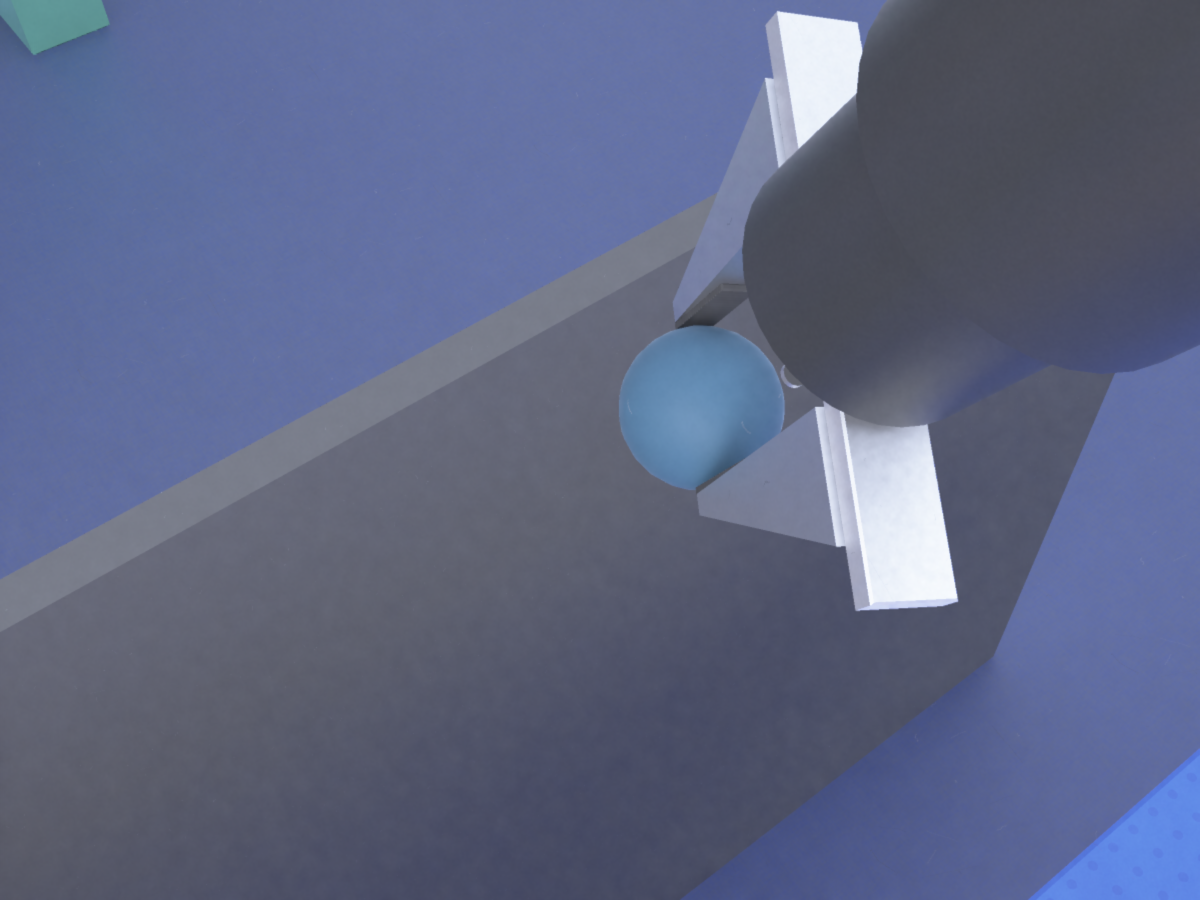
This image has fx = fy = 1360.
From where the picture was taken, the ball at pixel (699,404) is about 30.8 cm away.
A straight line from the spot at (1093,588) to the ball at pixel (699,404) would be 119.1 cm long.
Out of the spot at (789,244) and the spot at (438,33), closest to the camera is the spot at (789,244).
